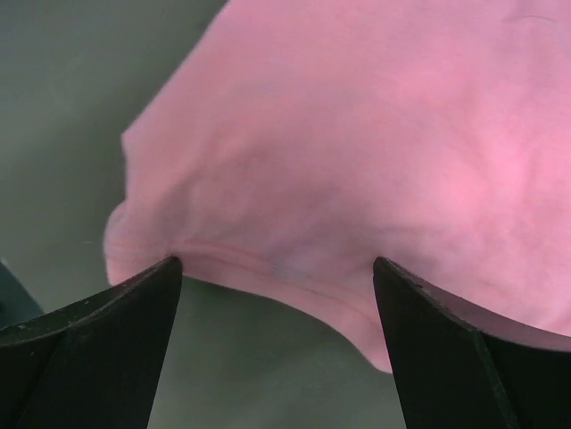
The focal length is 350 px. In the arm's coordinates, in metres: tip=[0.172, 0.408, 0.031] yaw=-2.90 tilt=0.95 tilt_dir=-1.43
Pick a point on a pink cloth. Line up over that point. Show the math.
Pink cloth: pixel (327, 136)
Where the gripper would land: (276, 264)
Gap right in the image: about 0.020 m
Gap up in the image: about 0.054 m
Image right, in the arm's axes = (cos(yaw), sin(yaw)) = (cos(-2.90), sin(-2.90)) = (-0.971, -0.239)
Image up, in the arm's axes = (-sin(yaw), cos(yaw)) = (0.239, -0.971)
Move = gap right * image right + gap up * image up = 0.020 * (-0.971, -0.239) + 0.054 * (0.239, -0.971) = (-0.007, -0.057) m
New position = tip + move = (0.172, 0.408) + (-0.007, -0.057) = (0.165, 0.351) m
Distance to move = sqrt((-0.007)^2 + (-0.057)^2) = 0.057 m
Lined up already (within 0.02 m)? 0.057 >= 0.02, so no
